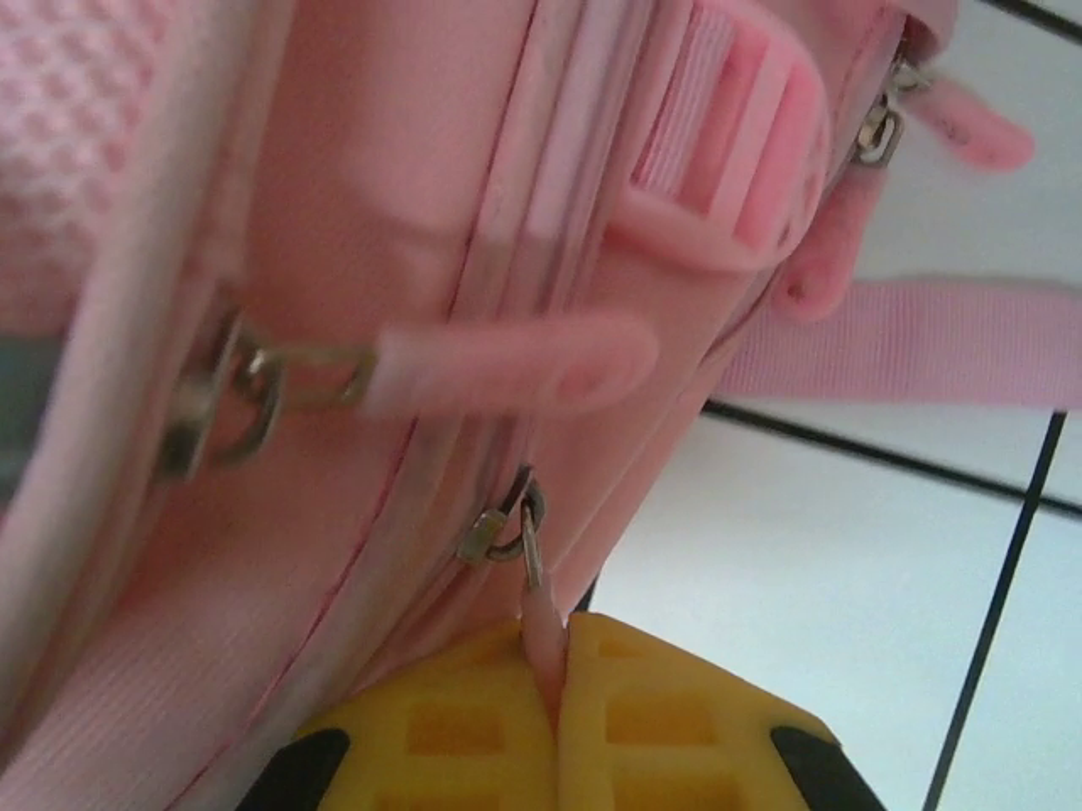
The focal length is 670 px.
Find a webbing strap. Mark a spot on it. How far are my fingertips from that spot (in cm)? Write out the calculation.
Where the fingertips would meet: at (555, 658), depth ≈ 9.3 cm
Webbing strap: at (879, 338), depth ≈ 14.4 cm
Forward = object depth - fingertip depth = 14.4 - 9.3 = 5.1 cm
Right of the fingertips ≈ 7.1 cm
Down from the fingertips ≈ -5.0 cm
Total distance = √(forward² + right² + down²) = √(5.1² + 7.1² + (-5.0)²) = 10.1 cm
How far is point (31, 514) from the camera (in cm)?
4.9
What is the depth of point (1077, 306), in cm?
15.1
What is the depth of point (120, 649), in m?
0.062
